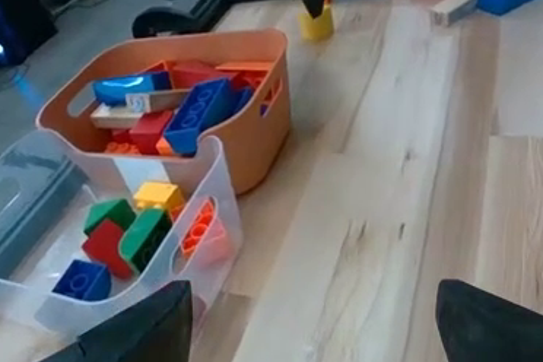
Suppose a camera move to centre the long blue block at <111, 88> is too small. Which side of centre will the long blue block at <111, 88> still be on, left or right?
left
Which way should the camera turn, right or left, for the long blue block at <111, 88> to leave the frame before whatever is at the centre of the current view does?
right
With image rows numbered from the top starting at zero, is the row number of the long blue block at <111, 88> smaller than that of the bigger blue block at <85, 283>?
yes
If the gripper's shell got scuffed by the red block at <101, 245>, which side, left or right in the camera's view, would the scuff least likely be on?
right
